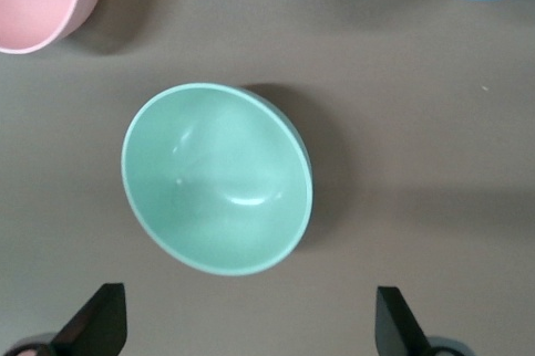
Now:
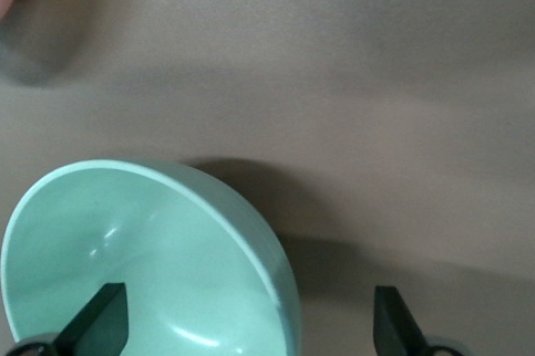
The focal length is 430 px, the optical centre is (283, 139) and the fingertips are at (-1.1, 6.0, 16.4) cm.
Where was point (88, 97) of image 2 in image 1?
[152, 57]
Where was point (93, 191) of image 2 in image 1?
[176, 108]
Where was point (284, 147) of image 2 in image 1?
[289, 72]
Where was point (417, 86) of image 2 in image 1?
[364, 23]
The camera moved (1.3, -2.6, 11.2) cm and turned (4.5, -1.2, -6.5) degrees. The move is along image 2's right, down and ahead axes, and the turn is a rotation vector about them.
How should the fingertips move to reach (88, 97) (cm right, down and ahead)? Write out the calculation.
Same point in image 1: (152, 57)
Lens distortion: small
With the camera's turn undone = (152, 57) rotated by (-4.5, 1.2, 6.5) degrees = (171, 78)
Shift in x = 171 - 88 = 83 px
Pixels from centre = 171 - 283 = -112 px
Depth = (focal length * move right - pixels from centre * move ahead) / shift = (430 * 1.3 - (-112) * 11.2) / 83 = (559 - (-1254.4)) / 83 = 1813.4 / 83 = 21.8 cm
Right of the camera = (x - centre x) * depth / focal length = (88 - 283) * 21.8 / 430 = -9.9 cm
Down from the camera = (y - centre y) * depth / focal length = (97 - 139) * 21.8 / 430 = -2.1 cm
Offset = (right, down, depth) - fingertips = (-9.9, -2.1, 21.8) - (-1.1, 6.0, 16.4) = (-8.8, -8.1, 5.4) cm
If I closed now, would that point be between the fingertips? no
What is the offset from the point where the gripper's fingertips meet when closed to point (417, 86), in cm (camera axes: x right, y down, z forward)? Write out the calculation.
Same point in image 1: (364, 23)
Lens distortion: small
With the camera's turn undone = (364, 23) rotated by (-4.5, 1.2, 6.5) degrees = (382, 68)
Shift in x = 382 - 417 = -35 px
Pixels from centre = 382 - 283 = 99 px
Depth = (focal length * move right - pixels from centre * move ahead) / shift = (430 * 1.3 - 99 * 11.2) / (-35) = (559 - 1108.8) / (-35) = -549.8 / (-35) = 15.7 cm
Right of the camera = (x - centre x) * depth / focal length = (417 - 283) * 15.7 / 430 = 4.9 cm
Down from the camera = (y - centre y) * depth / focal length = (86 - 139) * 15.7 / 430 = -1.9 cm
Offset = (right, down, depth) - fingertips = (4.9, -1.9, 15.7) - (-1.1, 6.0, 16.4) = (6.0, -7.9, -0.7) cm
If I closed now, would that point be between the fingertips? no
